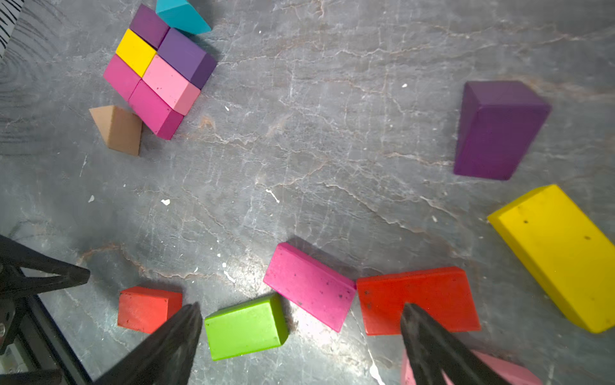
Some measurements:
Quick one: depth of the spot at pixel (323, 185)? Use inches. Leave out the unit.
6.4
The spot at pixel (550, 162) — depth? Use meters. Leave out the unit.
0.122
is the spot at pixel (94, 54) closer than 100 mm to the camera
no
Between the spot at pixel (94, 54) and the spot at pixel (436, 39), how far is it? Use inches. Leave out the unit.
15.5
